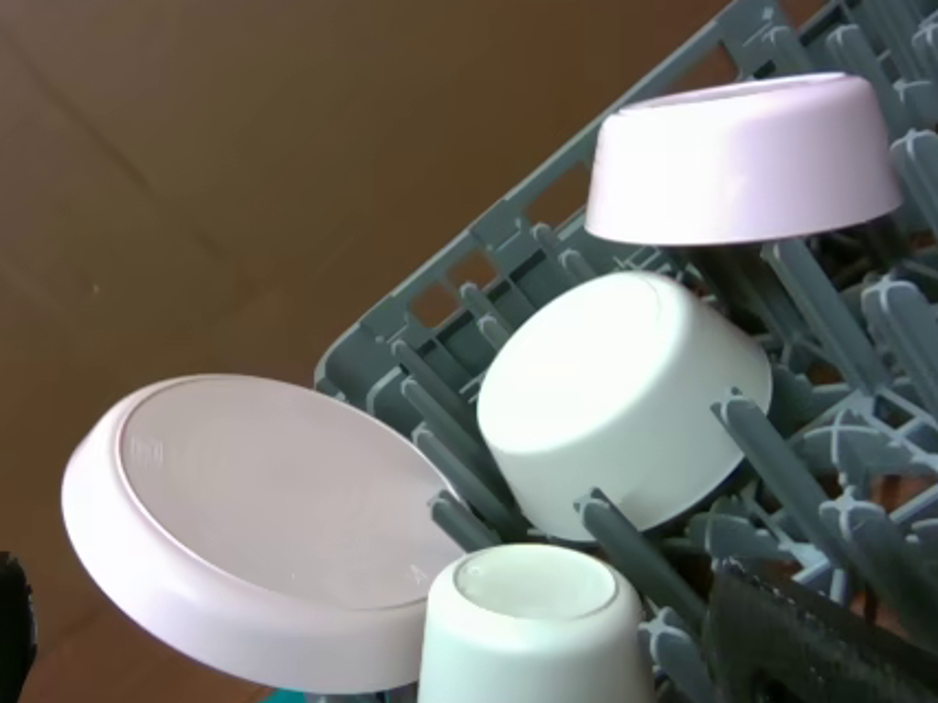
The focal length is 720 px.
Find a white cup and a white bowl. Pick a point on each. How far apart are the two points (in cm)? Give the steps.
White cup: at (537, 664), depth ~ 16.9 cm
White bowl: at (609, 372), depth ~ 25.7 cm
Difference in the image plane ~ 8.0 cm
Depth difference = 25.7 - 16.9 = 8.8 cm
Total distance = sqrt(difference in the image plane**2 + depth difference**2) = sqrt(8.0**2 + 8.8**2) = 11.9 cm
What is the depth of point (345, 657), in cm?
23.0
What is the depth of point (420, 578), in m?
0.266
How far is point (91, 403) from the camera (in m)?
0.656
